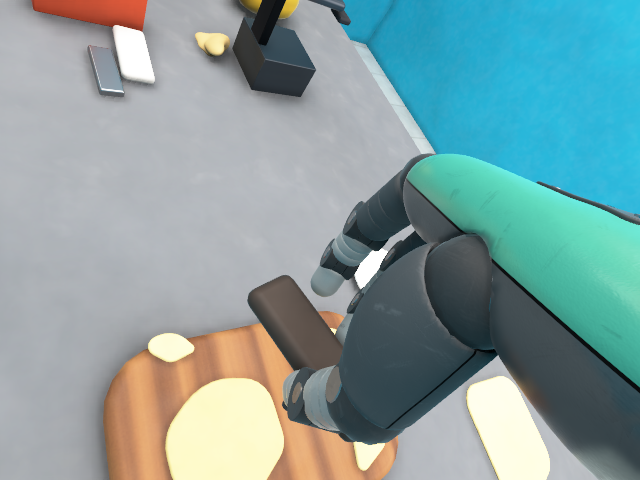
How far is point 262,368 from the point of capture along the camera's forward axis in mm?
356

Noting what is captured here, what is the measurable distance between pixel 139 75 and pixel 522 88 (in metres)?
2.152

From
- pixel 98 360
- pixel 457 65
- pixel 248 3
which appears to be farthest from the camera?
pixel 457 65

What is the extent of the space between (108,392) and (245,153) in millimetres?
339

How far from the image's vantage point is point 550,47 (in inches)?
75.41

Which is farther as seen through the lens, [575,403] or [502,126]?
[502,126]

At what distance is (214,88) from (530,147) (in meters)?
2.005

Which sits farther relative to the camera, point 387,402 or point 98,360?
point 98,360

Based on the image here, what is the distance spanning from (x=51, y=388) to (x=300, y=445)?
20.8cm

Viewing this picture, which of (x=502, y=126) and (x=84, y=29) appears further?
(x=502, y=126)

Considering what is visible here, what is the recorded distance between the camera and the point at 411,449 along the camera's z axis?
0.412m

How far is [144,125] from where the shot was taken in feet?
1.506

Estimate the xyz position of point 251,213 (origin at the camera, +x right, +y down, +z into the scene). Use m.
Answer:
(-0.087, -0.034, 0.472)

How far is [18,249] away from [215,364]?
0.197 metres

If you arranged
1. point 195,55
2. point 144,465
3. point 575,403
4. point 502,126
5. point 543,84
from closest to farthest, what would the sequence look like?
point 575,403, point 144,465, point 195,55, point 543,84, point 502,126

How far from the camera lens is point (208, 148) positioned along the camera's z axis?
492 millimetres

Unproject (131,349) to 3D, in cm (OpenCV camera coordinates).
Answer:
(-16.5, 9.6, 32.6)

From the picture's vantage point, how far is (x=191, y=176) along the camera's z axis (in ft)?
1.492

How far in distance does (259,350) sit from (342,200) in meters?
0.287

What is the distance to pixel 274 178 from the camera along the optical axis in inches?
20.68

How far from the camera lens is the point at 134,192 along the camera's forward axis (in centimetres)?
40.5

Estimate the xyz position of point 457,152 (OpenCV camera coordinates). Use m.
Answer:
(0.882, -0.561, 2.383)

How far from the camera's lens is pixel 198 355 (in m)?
0.333
